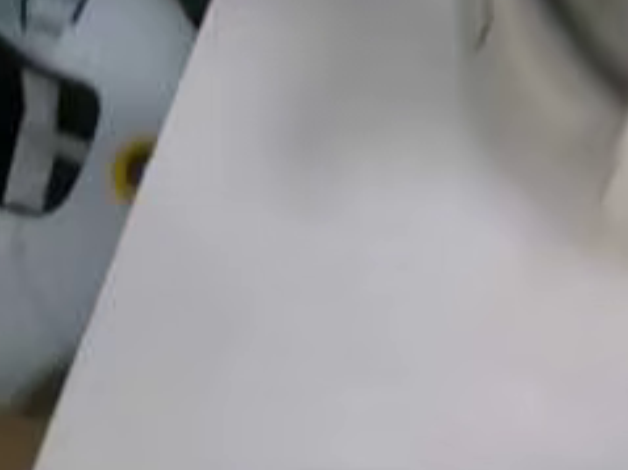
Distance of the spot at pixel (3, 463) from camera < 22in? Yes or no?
No

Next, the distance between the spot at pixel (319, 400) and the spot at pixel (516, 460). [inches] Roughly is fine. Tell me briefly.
4in

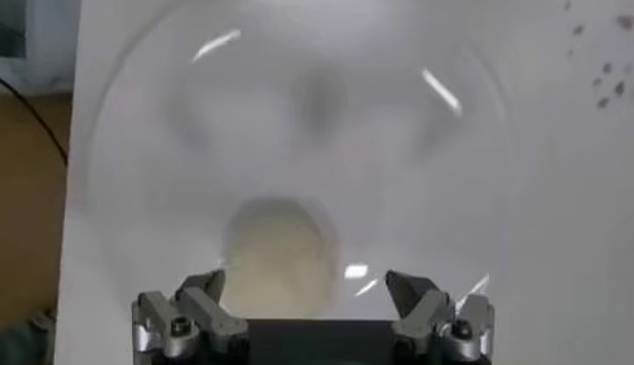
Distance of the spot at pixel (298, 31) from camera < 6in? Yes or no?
No

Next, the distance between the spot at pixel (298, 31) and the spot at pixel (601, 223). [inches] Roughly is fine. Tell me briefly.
12in

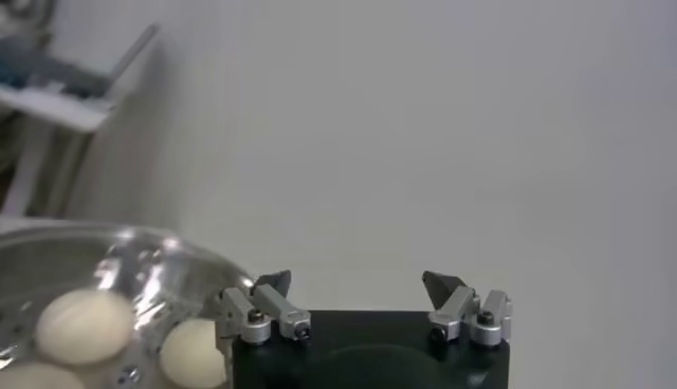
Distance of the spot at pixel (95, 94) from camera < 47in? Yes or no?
Yes

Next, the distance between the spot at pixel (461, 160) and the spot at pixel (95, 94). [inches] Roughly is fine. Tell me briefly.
32in

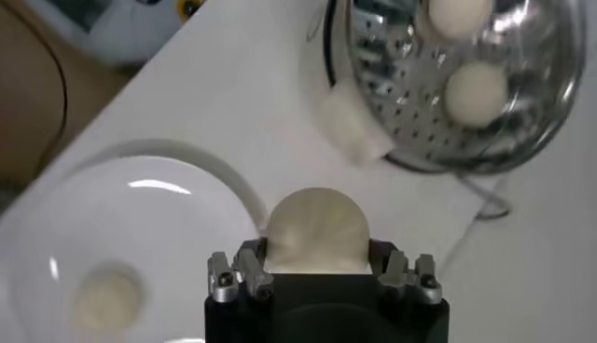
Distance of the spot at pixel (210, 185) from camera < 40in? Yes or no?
Yes

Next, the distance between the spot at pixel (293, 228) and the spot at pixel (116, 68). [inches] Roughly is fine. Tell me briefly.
39in

